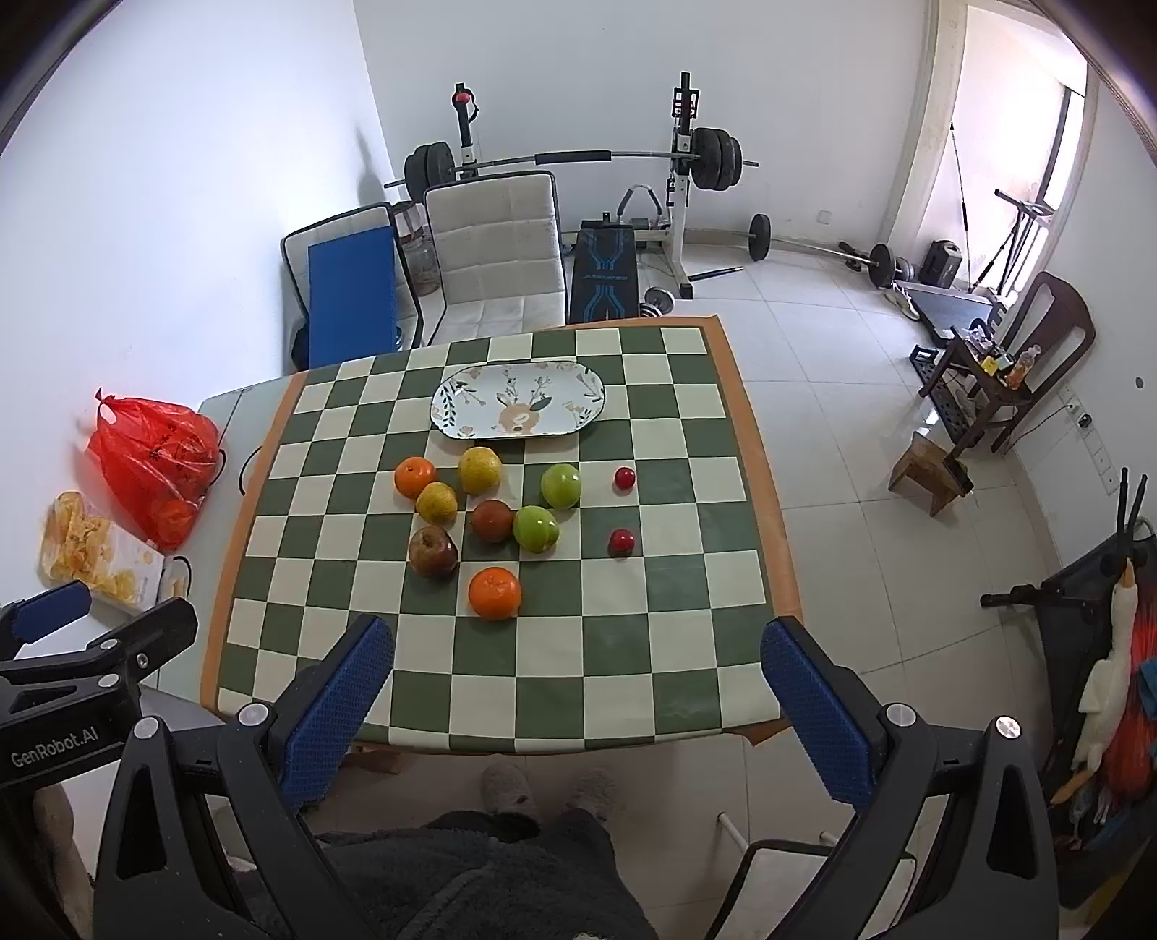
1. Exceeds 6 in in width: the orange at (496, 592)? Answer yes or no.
no
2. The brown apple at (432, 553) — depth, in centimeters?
52.1 cm
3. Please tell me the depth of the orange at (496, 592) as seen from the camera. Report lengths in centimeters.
50.0 cm
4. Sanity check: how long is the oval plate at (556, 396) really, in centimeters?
27.6 cm
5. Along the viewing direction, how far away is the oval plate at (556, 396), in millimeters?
694 mm
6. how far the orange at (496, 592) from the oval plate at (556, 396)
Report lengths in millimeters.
335 mm
